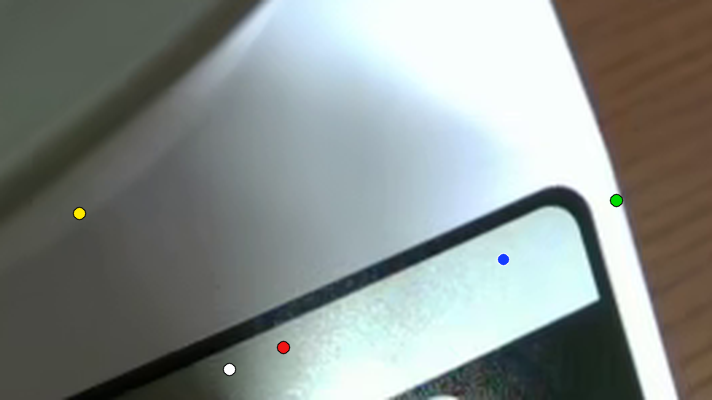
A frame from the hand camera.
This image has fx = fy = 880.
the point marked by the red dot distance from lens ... 0.10 meters
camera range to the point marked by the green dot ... 0.11 meters
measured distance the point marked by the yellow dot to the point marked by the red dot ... 0.03 meters
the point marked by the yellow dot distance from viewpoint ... 0.09 meters
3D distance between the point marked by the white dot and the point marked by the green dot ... 0.05 meters
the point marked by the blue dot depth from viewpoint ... 0.11 meters
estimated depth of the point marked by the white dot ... 0.09 meters
